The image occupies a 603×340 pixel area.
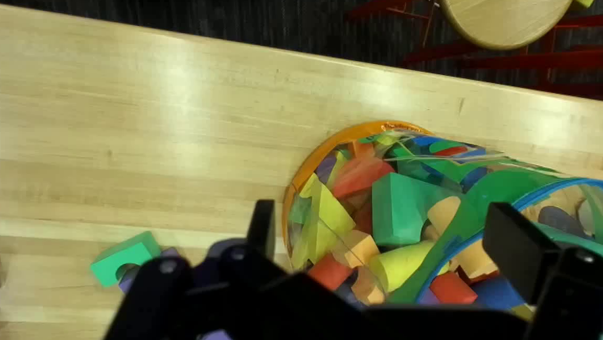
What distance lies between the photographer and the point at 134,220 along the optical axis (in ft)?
1.770

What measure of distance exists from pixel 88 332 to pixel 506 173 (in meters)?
0.587

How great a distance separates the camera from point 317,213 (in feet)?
1.573

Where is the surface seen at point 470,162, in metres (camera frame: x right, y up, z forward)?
(0.152, 0.007, 0.340)

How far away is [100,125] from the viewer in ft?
1.644

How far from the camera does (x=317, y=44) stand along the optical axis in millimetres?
1491

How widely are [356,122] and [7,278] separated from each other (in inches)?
20.79

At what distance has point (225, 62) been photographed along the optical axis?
1.644 feet

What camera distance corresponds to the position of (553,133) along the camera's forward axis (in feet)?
1.937

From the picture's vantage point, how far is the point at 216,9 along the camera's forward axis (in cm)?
141.0

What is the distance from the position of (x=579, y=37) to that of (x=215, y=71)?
6.095ft

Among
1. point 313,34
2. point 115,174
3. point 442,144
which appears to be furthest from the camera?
point 313,34

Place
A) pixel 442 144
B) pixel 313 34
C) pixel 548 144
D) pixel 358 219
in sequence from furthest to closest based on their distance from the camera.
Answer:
pixel 313 34
pixel 548 144
pixel 358 219
pixel 442 144

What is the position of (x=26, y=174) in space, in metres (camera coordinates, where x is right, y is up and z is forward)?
(-0.354, -0.006, 0.504)

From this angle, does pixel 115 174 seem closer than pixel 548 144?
Yes

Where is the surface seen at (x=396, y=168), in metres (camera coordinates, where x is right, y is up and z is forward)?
(0.108, 0.002, 0.431)

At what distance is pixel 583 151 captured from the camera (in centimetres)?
60.5

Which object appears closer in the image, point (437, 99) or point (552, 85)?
point (437, 99)

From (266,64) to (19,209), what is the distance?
0.376 meters

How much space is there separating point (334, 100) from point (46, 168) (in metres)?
0.389

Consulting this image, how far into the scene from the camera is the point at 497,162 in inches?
13.05

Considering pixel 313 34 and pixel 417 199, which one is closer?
pixel 417 199

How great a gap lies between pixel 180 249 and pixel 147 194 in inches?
3.67
